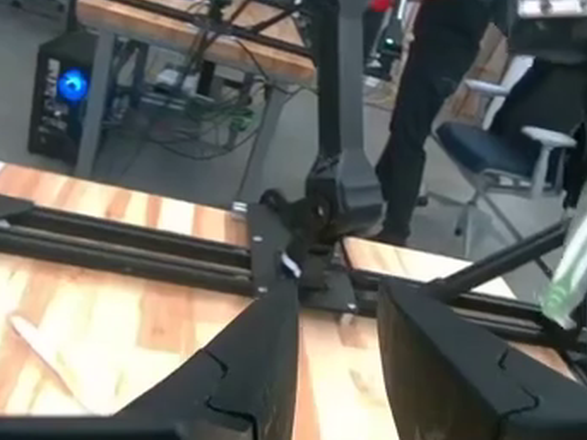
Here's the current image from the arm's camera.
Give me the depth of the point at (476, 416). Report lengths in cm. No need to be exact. 6 cm.
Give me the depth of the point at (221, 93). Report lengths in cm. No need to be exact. 303 cm.
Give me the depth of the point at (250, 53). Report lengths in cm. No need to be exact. 171 cm.
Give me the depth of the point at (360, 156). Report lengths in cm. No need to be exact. 60 cm.
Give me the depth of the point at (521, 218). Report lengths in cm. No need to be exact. 292 cm.
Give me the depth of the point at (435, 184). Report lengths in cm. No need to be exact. 331 cm.
